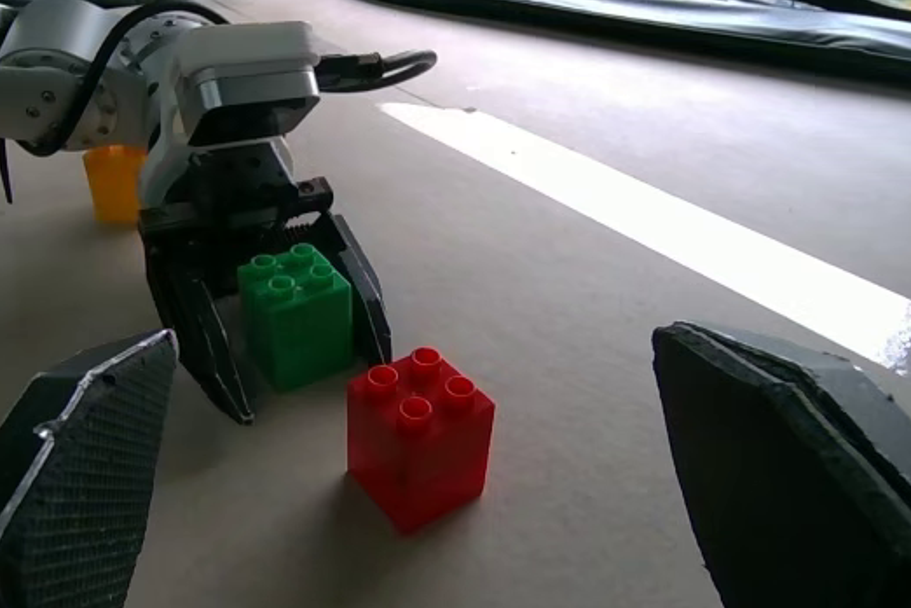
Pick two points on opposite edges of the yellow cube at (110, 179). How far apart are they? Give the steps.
Real span ≈ 4.2 cm
Edges: (105, 225), (115, 145)
Span in the image = √((115 − 105)² + (225 − 145)²) = 81 px
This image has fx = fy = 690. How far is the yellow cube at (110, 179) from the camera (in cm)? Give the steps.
Depth = focal length × real span / span in the image = 690 × 4.2 / 81 = 35.8 cm
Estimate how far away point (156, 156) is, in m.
0.27
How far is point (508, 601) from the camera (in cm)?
17.7
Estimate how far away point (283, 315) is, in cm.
23.2
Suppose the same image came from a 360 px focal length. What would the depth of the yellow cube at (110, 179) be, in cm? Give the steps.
Depth = focal length × real span / span in the image = 360 × 4.2 / 81 = 18.7 cm
